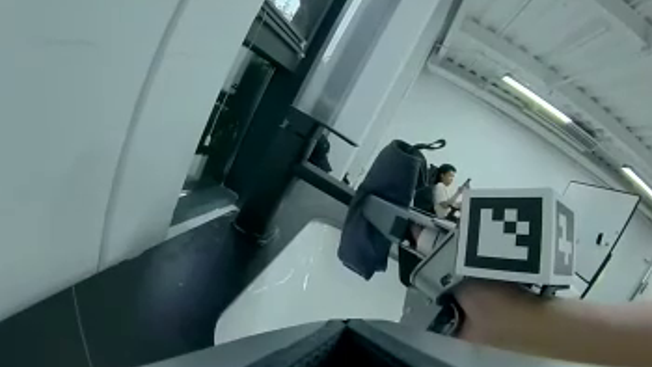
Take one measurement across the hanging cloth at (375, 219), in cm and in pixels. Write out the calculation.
Actual size ≈ 15.0 cm
Endpoints: (351, 269), (412, 146)
Size in pixels = √((412 − 351)² + (269 − 146)²) = 137 px
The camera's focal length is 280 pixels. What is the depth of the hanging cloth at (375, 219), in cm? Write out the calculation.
Distance from the camera = focal length × actual size / size in pixels = 280 × 15.0 / 137 = 30.7 cm
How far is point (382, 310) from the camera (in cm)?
40.0
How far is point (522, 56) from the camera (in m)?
3.183
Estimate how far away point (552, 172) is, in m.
4.028
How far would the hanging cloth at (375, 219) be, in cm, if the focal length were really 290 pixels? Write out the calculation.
Distance from the camera = focal length × actual size / size in pixels = 290 × 15.0 / 137 = 31.8 cm
